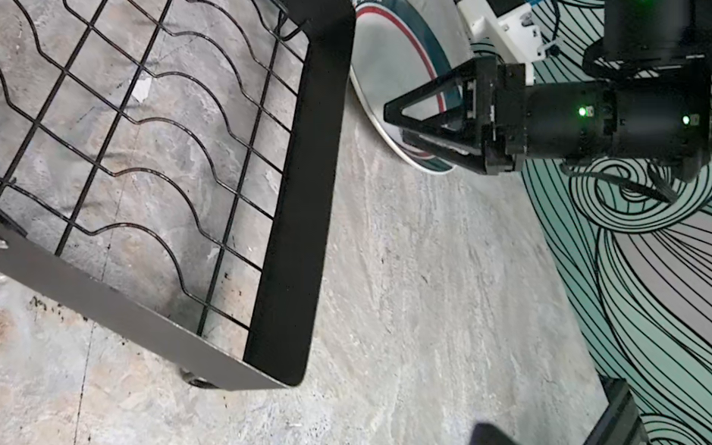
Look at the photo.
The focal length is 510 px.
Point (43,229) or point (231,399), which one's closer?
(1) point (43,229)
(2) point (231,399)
(1) point (43,229)
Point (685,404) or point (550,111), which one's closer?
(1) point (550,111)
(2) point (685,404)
(1) point (550,111)
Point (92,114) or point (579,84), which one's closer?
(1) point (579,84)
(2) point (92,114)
(2) point (92,114)
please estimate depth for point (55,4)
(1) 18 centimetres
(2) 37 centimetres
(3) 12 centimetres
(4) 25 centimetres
(4) 25 centimetres
